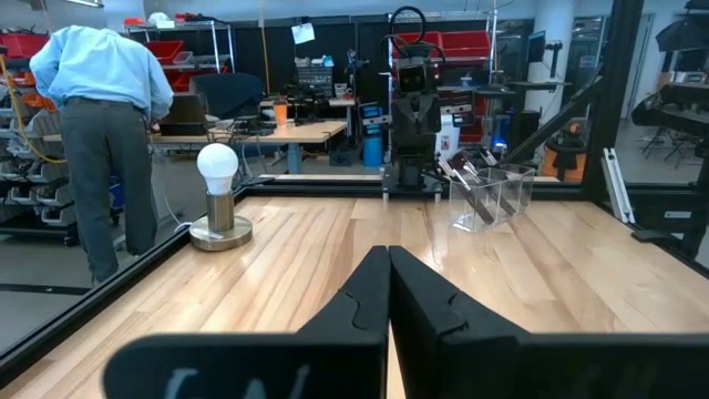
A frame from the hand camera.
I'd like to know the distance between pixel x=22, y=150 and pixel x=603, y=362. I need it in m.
3.1 metres
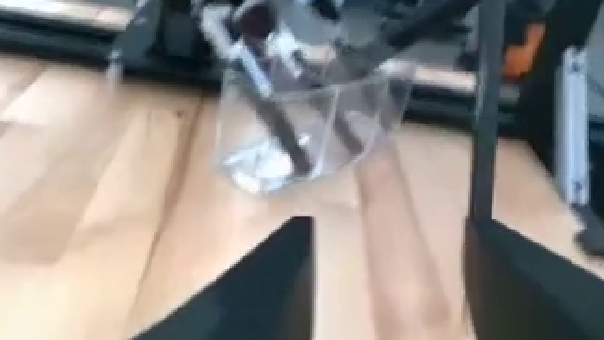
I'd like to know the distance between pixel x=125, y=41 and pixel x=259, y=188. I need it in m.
0.2 metres
